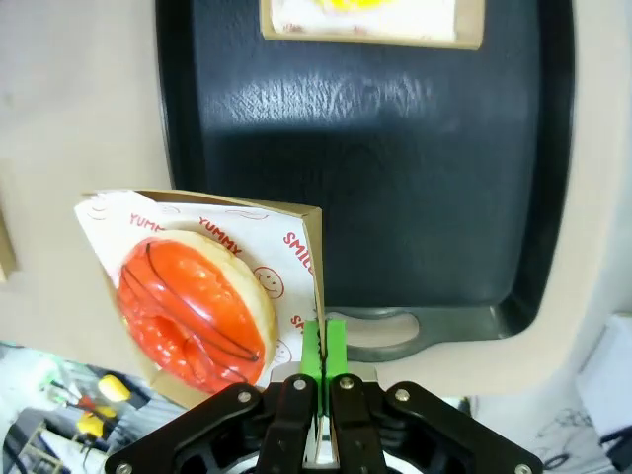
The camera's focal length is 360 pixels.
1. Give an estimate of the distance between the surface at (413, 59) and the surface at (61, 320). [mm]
479
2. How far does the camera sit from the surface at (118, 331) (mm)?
358
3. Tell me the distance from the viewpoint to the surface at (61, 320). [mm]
371
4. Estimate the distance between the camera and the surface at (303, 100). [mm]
230
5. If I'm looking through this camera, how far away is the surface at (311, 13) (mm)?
178
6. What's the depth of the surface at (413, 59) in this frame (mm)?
210
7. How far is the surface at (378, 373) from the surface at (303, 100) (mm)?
259
